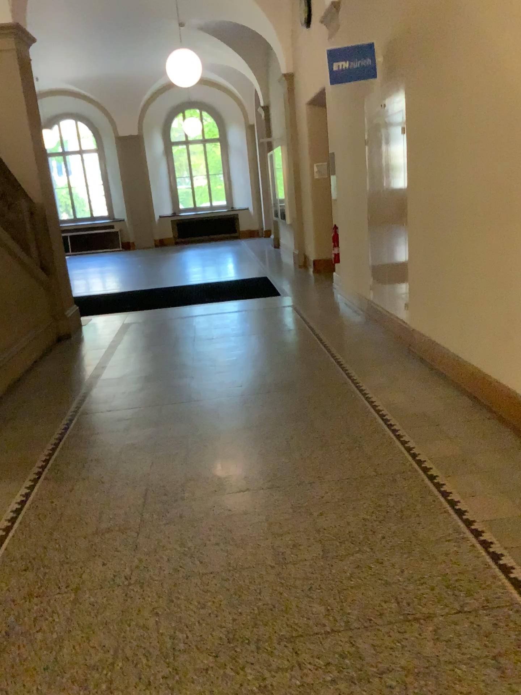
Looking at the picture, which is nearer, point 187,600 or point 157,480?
point 187,600

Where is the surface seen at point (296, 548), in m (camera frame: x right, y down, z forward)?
(0.15, 0.87, 2.42)

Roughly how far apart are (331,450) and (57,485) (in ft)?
4.96

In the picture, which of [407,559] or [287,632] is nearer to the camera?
[287,632]

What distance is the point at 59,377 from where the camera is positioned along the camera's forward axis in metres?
5.00

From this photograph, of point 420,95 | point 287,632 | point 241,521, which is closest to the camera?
point 287,632

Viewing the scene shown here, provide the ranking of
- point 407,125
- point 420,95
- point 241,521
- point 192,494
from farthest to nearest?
point 407,125 > point 420,95 > point 192,494 > point 241,521

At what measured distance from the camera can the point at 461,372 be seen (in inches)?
154

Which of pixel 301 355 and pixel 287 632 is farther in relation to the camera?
pixel 301 355

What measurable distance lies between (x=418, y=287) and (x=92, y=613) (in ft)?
11.4

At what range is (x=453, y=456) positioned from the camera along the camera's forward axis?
3.05 metres

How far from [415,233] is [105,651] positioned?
3701 mm

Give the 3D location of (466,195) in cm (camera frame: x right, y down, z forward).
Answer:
(130, -90, 362)

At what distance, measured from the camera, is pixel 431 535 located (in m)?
2.42

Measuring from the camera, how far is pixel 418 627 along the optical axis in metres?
1.94

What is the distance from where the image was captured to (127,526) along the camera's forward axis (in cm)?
268

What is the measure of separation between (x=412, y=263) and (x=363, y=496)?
2495mm

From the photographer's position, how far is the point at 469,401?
376 centimetres

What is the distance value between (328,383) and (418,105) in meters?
2.15

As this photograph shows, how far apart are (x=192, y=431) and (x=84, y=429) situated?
0.77 m

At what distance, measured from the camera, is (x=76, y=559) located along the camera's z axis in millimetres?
2475

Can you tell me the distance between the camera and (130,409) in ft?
13.6

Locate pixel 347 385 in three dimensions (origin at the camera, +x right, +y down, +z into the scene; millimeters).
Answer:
(642, 333, 4223)
